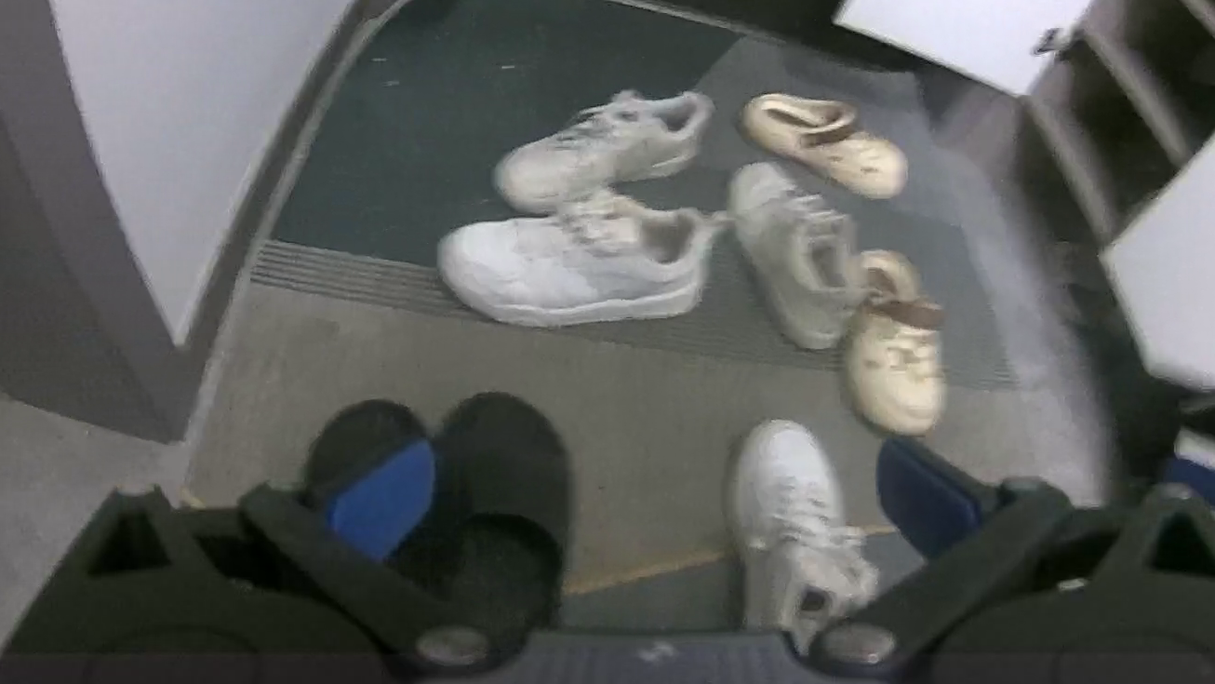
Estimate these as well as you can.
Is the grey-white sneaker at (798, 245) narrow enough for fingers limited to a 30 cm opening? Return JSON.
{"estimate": true}
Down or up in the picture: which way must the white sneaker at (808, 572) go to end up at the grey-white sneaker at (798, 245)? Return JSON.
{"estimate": "up"}
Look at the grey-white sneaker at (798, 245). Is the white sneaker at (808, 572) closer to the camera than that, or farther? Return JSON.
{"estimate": "closer"}
